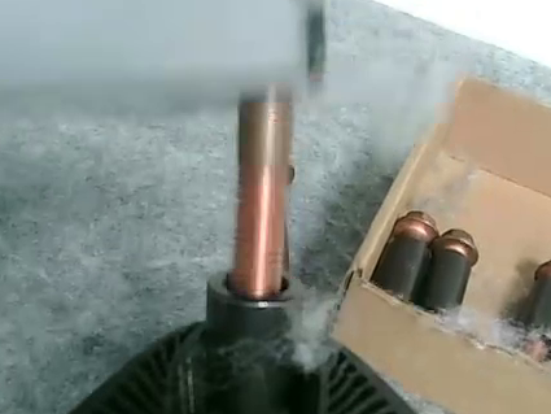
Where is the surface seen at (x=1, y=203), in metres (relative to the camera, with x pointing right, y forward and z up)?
(-0.115, 0.250, 0.002)

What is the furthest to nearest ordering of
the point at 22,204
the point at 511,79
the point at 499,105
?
the point at 511,79
the point at 499,105
the point at 22,204

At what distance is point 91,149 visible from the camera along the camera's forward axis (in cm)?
28.6

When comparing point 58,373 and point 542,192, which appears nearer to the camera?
point 58,373

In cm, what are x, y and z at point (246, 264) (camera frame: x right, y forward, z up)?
(-0.5, 10.9, -1.1)

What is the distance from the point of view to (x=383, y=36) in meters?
0.433

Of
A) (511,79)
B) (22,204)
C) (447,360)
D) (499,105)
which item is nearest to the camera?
(447,360)

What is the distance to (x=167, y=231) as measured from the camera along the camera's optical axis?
255mm

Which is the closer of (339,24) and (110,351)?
(110,351)

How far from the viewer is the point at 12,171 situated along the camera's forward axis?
26.5 centimetres

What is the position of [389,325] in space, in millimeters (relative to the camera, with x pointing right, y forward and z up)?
(38, 192, -39)

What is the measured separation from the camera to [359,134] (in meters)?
0.339

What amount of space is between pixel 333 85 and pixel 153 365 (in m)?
0.293

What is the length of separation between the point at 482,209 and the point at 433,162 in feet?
0.121

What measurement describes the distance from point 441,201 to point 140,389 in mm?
230

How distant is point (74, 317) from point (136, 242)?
1.72 inches

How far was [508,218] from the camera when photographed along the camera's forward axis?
0.301m

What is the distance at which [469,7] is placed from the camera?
0.451m

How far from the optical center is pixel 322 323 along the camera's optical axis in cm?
11.5

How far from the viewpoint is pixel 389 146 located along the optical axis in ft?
1.101

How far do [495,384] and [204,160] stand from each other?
173mm

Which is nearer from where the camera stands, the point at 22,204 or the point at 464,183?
the point at 22,204

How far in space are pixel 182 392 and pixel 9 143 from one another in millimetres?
213
